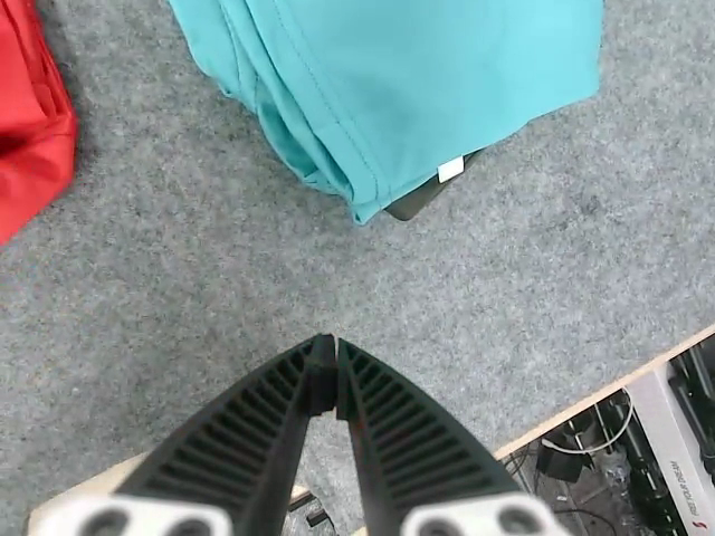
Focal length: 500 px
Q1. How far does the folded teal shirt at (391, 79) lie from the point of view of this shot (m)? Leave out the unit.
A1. 0.219

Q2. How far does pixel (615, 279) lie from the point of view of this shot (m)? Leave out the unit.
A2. 0.298

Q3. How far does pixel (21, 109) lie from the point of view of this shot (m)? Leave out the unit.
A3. 0.215

